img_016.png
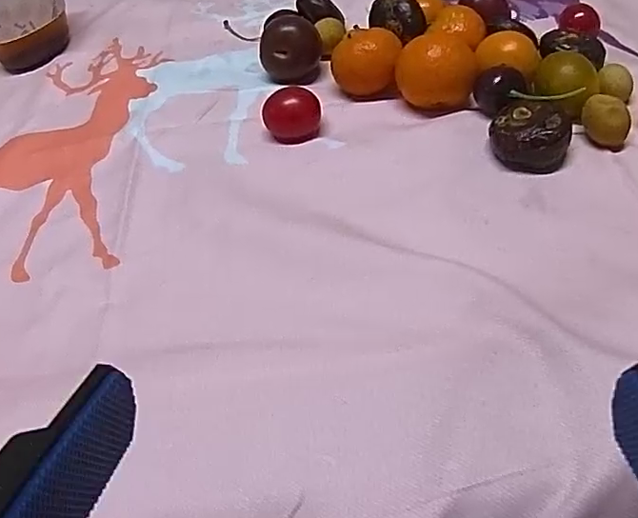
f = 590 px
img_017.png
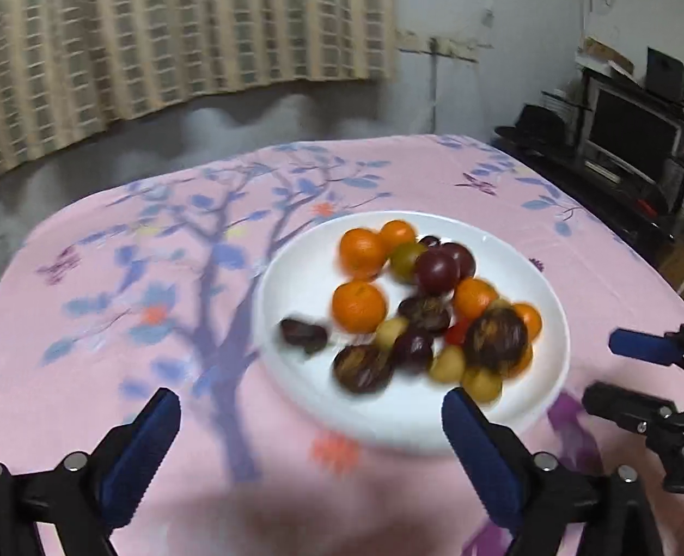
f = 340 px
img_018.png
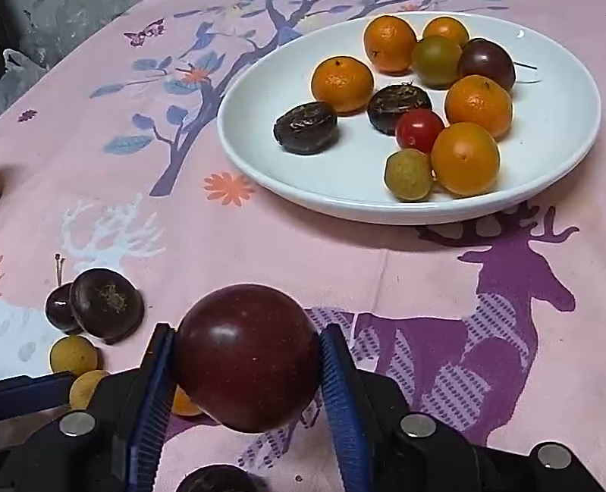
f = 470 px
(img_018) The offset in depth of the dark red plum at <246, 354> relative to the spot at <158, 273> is -14.7 cm.
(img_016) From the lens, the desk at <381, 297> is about 22.6 cm away.
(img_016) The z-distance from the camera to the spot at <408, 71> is 30.0 cm.
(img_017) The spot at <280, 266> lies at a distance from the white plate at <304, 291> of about 3.0 cm.
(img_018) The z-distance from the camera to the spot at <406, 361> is 19.0 cm.
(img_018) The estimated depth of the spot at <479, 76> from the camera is 26.0 cm.
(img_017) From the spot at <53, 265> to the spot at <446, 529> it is 49.4 cm.
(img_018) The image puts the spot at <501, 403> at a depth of 16.8 cm.
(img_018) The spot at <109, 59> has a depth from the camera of 52.4 cm.
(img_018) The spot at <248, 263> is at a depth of 24.7 cm.
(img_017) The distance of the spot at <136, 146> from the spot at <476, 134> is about 117.9 cm.
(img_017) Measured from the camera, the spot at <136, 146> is 77.3 cm away.
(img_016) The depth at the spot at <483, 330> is 20.3 cm.
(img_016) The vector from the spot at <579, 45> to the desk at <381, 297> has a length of 21.5 cm.
